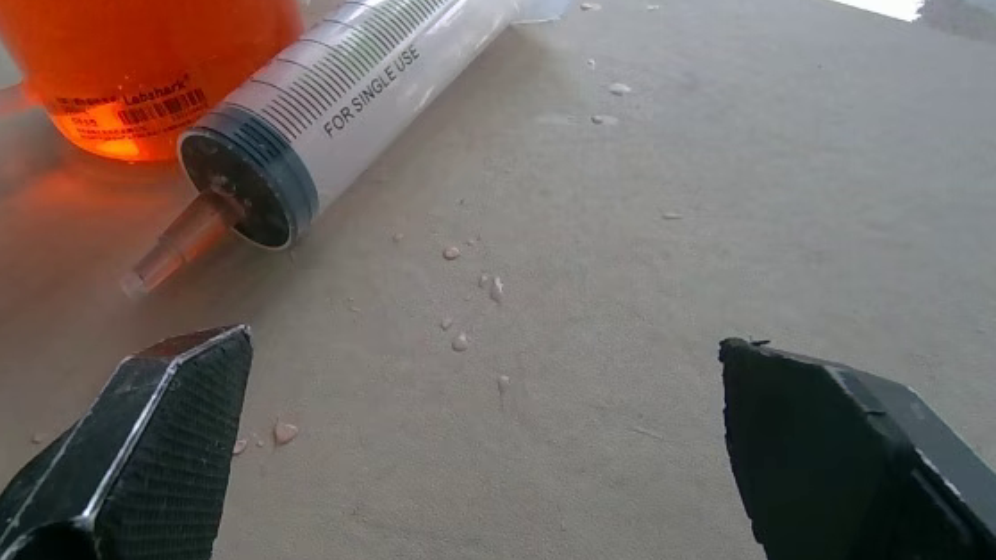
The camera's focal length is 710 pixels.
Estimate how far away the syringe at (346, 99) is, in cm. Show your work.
True size ≈ 3.9 cm
Endpoints: (297, 41), (387, 147)
Size in the image = √((387 − 297)² + (147 − 41)²) = 139 px
Distance = focal length × true size ÷ size in the image = 710 × 3.9 ÷ 139 = 19.9 cm
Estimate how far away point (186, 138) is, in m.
0.186
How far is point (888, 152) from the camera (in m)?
0.205
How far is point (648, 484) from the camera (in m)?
0.155
